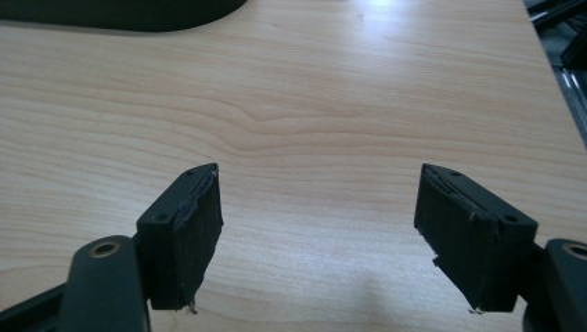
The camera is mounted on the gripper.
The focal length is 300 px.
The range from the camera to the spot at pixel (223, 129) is 187 millimetres.
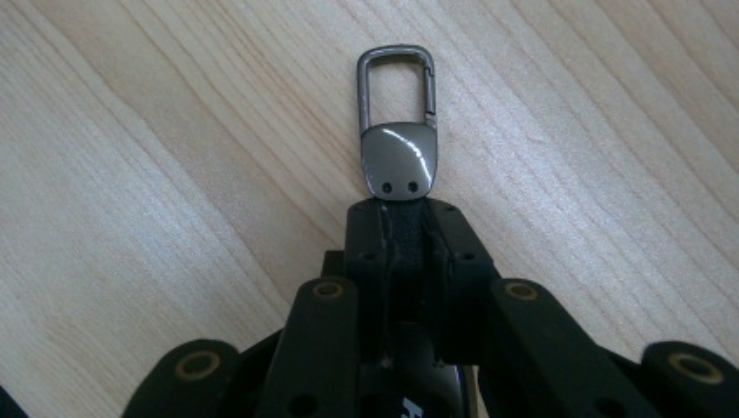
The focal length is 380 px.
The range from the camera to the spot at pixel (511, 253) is 110 millimetres.
